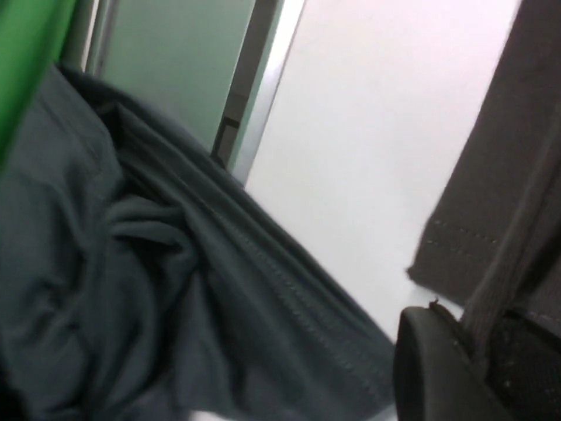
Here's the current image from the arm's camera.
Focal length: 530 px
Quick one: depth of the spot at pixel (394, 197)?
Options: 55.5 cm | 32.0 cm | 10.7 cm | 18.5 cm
18.5 cm
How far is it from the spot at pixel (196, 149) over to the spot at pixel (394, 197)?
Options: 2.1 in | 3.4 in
3.4 in
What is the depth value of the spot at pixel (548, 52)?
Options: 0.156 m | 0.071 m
0.156 m
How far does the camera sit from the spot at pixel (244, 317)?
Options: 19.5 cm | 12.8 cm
19.5 cm
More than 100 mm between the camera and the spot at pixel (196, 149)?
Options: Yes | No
Yes
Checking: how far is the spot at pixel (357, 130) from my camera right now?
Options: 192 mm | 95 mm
192 mm
